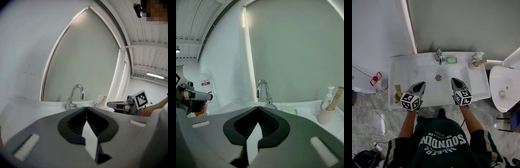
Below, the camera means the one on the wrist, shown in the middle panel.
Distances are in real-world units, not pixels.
<question>Next, the distance between point (262, 74) and point (243, 46). Round it. Tell me briefly.</question>
<answer>roughly 40 centimetres</answer>
<question>Does point (301, 83) lie beyond 90 centimetres of the camera?</question>
<answer>no</answer>
<question>Quick one: depth of point (262, 74)? Round it. Tell me briefly.</question>
<answer>59 centimetres or so.</answer>
<question>For the log: distance between point (301, 83) and point (222, 97)? Round it. Tell me briefly.</question>
<answer>About 115 centimetres.</answer>
<question>Which object lies further away from the lens, point (276, 62) or point (222, 97)? Answer in a sentence.</question>
<answer>The farther one is point (222, 97).</answer>
<question>From where this photo was taken, how far away is point (244, 77)? Round it. Answer in a sentence.</question>
<answer>It's roughly 54 centimetres from the lens.</answer>
